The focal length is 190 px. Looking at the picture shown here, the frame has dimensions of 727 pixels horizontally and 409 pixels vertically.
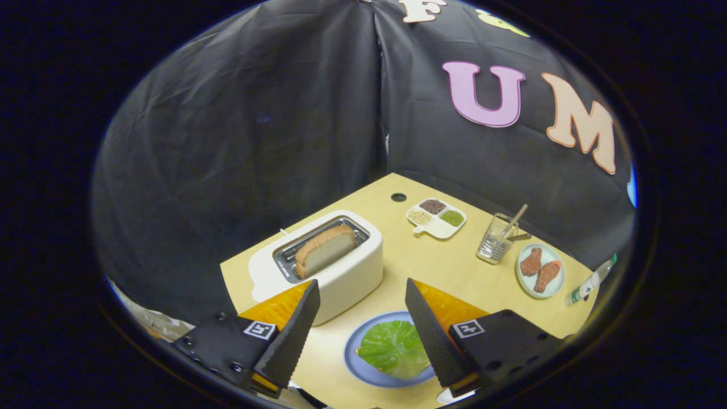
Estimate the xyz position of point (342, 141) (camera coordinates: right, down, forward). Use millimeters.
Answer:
(-108, -333, 712)

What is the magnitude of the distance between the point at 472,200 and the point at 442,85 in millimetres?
547

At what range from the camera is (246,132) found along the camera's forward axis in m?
0.458

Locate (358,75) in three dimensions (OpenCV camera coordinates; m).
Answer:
(-0.040, -0.641, 0.561)

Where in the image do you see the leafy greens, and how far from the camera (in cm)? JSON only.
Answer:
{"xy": [393, 347], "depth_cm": 23.8}

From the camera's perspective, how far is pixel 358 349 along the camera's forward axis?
0.784 feet

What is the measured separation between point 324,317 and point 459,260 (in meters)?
0.341

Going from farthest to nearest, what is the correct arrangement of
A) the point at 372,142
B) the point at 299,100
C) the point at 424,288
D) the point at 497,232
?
the point at 372,142, the point at 299,100, the point at 497,232, the point at 424,288

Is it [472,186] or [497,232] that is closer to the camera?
[497,232]

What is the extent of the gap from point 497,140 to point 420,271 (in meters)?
0.561

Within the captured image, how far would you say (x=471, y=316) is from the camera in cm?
7.7

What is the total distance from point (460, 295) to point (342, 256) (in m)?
0.285

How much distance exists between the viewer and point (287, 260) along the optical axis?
0.809 ft

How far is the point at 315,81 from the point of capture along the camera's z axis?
499 millimetres

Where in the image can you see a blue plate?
(354, 363)

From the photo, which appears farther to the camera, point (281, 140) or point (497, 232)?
point (281, 140)

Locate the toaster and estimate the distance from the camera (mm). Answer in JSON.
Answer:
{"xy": [341, 272], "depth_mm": 235}

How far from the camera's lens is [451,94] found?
1.654ft

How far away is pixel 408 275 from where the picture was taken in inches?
15.46

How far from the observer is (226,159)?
456mm

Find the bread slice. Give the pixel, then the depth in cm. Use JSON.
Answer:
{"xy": [325, 249], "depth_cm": 21.6}
